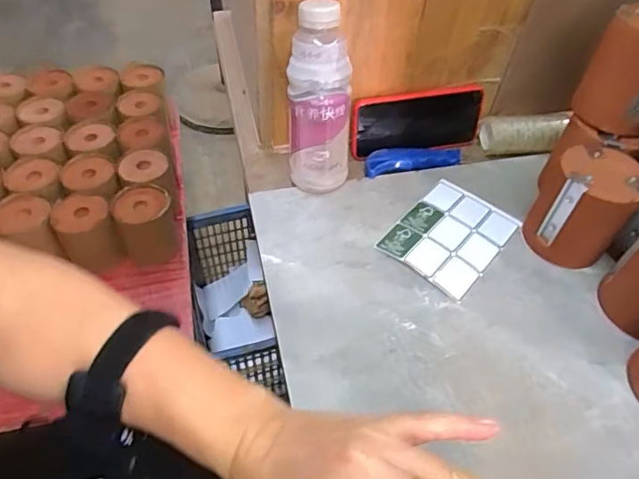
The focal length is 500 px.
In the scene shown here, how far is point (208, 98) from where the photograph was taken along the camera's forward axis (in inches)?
65.78

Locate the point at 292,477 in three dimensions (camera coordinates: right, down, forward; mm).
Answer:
(-15, 125, 274)

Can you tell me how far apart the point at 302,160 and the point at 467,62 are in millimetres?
225

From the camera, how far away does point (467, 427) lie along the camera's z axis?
11.41 inches

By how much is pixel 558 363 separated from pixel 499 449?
99mm

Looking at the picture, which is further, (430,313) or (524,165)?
(524,165)

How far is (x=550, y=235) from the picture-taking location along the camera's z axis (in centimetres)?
50.8

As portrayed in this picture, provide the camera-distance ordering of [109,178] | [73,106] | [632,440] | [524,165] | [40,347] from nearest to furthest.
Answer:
[40,347] < [632,440] < [524,165] < [109,178] < [73,106]

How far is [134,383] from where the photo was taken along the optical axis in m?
0.30

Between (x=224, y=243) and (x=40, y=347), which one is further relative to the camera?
(x=224, y=243)

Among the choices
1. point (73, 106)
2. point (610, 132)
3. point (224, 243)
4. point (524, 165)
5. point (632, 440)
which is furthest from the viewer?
point (224, 243)

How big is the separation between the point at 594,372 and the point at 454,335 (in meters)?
0.12

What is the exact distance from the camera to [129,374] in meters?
0.30

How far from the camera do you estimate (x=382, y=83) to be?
1.894ft

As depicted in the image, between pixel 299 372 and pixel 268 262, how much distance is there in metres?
0.12

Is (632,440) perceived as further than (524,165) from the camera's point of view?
No

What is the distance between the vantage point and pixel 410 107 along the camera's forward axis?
73.2 centimetres

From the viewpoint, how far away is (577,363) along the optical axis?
1.487 feet

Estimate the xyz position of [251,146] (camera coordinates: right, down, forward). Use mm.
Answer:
(-87, -119, 628)

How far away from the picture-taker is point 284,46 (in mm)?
509

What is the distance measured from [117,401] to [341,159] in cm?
34.3

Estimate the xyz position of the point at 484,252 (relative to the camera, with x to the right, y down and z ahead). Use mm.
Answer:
(169, 12, 527)

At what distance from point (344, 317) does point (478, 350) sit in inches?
4.74
